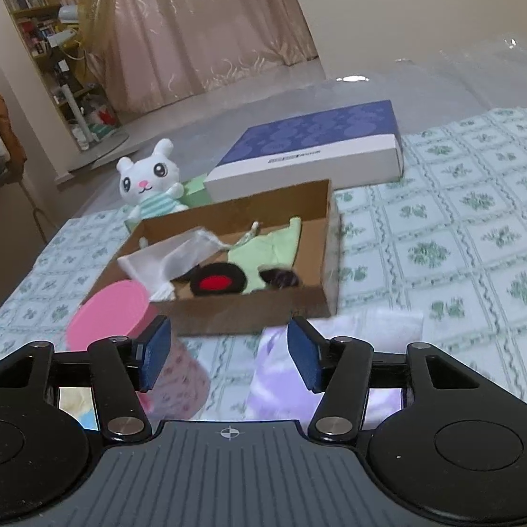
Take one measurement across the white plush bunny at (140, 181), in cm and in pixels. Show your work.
Actual size ≈ 12.2 cm
Opposite edges: (119, 187), (179, 173)
Apparent size = √((179 - 119)² + (187 - 173)²) = 62 px
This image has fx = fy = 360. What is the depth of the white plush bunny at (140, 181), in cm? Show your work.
Distance = focal length × actual size / apparent size = 360 × 12.2 / 62 = 70.8 cm
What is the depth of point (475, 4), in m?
0.902
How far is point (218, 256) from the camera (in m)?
0.550
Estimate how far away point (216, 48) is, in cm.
193.9
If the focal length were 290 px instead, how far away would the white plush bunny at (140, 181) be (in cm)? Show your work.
Distance = focal length × actual size / apparent size = 290 × 12.2 / 62 = 57.1 cm
